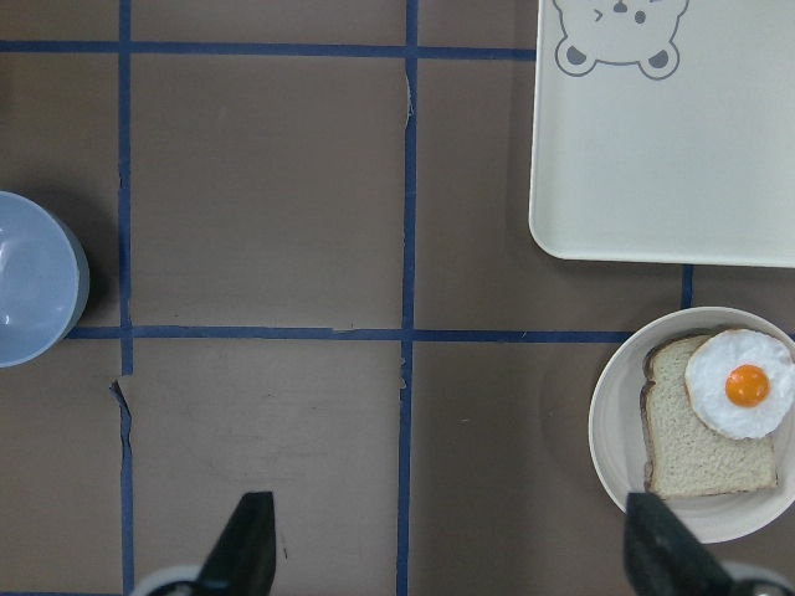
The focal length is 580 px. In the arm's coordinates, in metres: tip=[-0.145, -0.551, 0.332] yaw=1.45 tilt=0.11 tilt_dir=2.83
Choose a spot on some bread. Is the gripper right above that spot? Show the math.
Bread: at (693, 462)
Going straight down, the gripper lands at: (411, 364)
Gap right in the picture ≈ 0.234 m
Gap up in the picture ≈ -0.085 m
Picture right, in the arm's axes = (cos(yaw), sin(yaw)) = (cos(1.45), sin(1.45)) = (0.121, 0.993)
Picture up, in the arm's axes = (-sin(yaw), cos(yaw)) = (-0.993, 0.121)
Move = gap right × picture right + gap up × picture up = 0.234 × (0.121, 0.993) + (-0.085) × (-0.993, 0.121) = (0.113, 0.222) m
New position = tip + move = (-0.145, -0.551) + (0.113, 0.222) = (-0.032, -0.329) m
Length of the move = √(0.113² + 0.222²) = 0.249 m
Lined up (within 0.02 m)? 0.249 ≥ 0.02, so no
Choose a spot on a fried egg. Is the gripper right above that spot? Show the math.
Fried egg: at (740, 373)
Going straight down, the gripper lands at: (411, 364)
Gap right in the picture ≈ 0.268 m
Gap up in the picture ≈ -0.010 m
Picture right, in the arm's axes = (cos(yaw), sin(yaw)) = (cos(1.45), sin(1.45)) = (0.121, 0.993)
Picture up, in the arm's axes = (-sin(yaw), cos(yaw)) = (-0.993, 0.121)
Move = gap right × picture right + gap up × picture up = 0.268 × (0.121, 0.993) + (-0.010) × (-0.993, 0.121) = (0.042, 0.265) m
New position = tip + move = (-0.145, -0.551) + (0.042, 0.265) = (-0.103, -0.286) m
Length of the move = √(0.042² + 0.265²) = 0.268 m
Lined up (within 0.02 m)? 0.268 ≥ 0.02, so no
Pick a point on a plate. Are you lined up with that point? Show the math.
Plate: at (718, 518)
Going straight down, the gripper lands at: (411, 364)
Gap right in the picture ≈ 0.258 m
Gap up in the picture ≈ -0.136 m
Picture right, in the arm's axes = (cos(yaw), sin(yaw)) = (cos(1.45), sin(1.45)) = (0.121, 0.993)
Picture up, in the arm's axes = (-sin(yaw), cos(yaw)) = (-0.993, 0.121)
Move = gap right × picture right + gap up × picture up = 0.258 × (0.121, 0.993) + (-0.136) × (-0.993, 0.121) = (0.166, 0.240) m
New position = tip + move = (-0.145, -0.551) + (0.166, 0.240) = (0.021, -0.311) m
Length of the move = √(0.166² + 0.240²) = 0.292 m
Lined up (within 0.02 m)? 0.292 ≥ 0.02, so no
